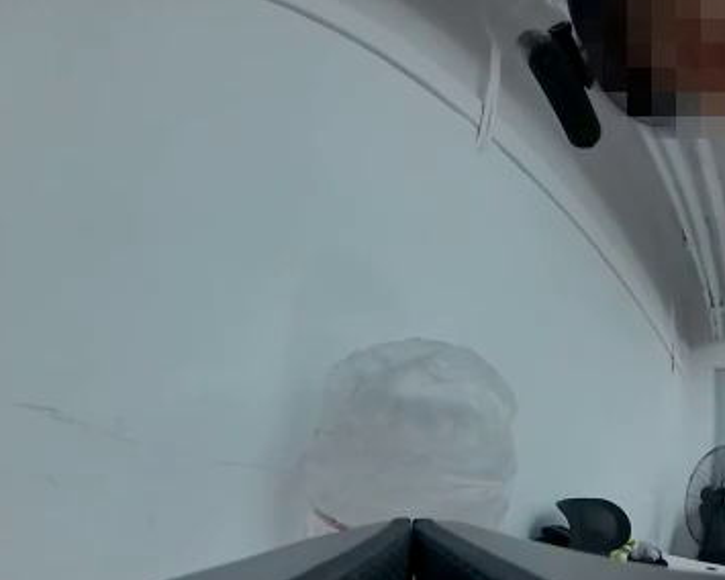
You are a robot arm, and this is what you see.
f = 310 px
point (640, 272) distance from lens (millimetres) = 1442
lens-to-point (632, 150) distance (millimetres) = 1374
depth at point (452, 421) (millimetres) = 255
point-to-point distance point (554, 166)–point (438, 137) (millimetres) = 643
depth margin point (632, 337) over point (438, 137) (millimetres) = 417
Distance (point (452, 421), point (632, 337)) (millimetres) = 1532
